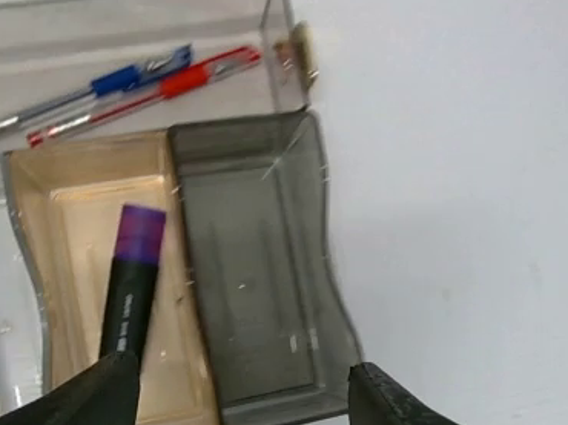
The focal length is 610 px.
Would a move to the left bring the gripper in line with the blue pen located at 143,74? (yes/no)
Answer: Yes
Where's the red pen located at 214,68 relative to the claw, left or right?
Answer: Left
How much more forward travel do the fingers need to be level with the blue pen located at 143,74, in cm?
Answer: About 25.2cm
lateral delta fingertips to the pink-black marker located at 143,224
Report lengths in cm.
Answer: 6.4cm to the left
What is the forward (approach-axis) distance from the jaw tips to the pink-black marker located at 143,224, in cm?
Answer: About 17.1cm
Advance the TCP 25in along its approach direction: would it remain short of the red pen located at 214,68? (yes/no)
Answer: No
